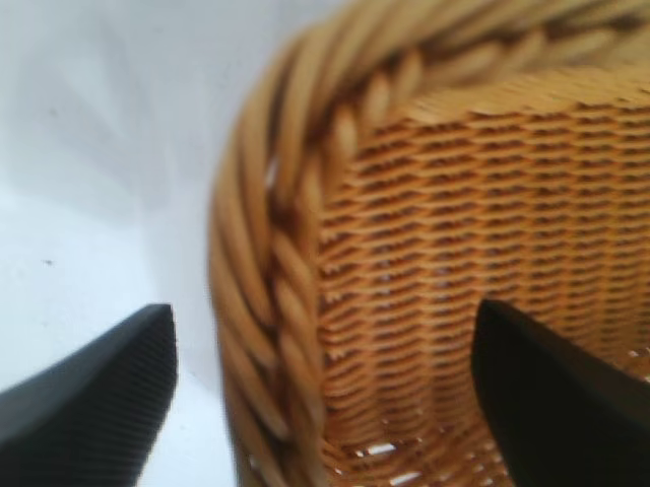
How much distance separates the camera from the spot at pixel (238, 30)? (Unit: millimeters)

151

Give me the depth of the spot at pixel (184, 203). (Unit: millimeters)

160

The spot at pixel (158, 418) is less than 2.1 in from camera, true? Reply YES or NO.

NO

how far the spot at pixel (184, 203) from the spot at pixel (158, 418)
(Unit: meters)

0.068

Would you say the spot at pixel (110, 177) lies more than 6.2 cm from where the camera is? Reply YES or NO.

YES

